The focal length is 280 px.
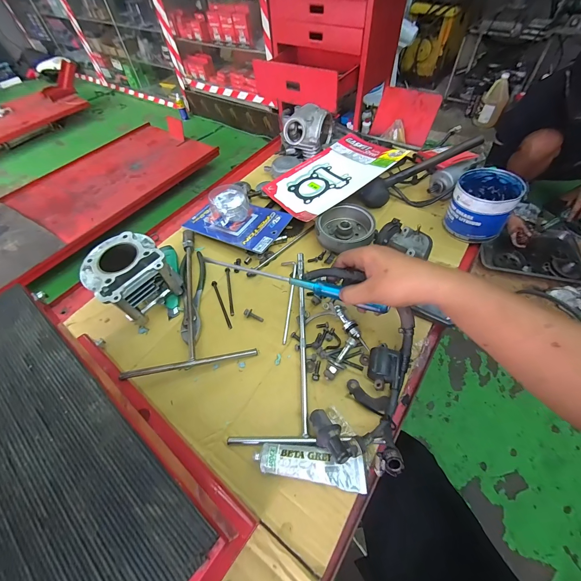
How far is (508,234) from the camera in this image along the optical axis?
128.7 cm

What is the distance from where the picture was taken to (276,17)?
1.570 metres

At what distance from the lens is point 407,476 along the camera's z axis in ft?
1.613

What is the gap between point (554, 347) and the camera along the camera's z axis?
0.887 feet

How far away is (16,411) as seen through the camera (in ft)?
0.781

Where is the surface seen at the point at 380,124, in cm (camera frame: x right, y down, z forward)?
(24.7, -45.7, 76.2)

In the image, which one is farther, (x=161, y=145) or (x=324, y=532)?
(x=161, y=145)

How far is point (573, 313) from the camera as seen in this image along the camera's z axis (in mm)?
1144

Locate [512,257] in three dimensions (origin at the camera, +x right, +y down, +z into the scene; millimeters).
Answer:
(1039, -155, 1294)

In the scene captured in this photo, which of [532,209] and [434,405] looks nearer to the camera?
[434,405]

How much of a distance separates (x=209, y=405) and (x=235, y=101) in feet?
7.807

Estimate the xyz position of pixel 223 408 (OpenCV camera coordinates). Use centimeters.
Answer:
(-9.2, 16.4, 38.4)

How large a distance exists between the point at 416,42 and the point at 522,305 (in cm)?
259.9

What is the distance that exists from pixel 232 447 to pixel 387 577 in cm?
32.3

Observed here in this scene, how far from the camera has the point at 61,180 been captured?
1788 millimetres

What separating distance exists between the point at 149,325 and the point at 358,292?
35.0 centimetres

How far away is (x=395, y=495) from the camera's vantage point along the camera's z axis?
479 millimetres

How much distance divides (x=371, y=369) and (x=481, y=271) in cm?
119.2

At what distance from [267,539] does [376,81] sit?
7.036ft

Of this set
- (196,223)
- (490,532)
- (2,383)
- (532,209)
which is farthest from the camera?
(532,209)

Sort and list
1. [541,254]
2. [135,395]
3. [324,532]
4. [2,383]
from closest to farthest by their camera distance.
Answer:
[2,383] < [324,532] < [135,395] < [541,254]

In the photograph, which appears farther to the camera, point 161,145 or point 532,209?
point 161,145

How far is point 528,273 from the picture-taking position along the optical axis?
49.61 inches
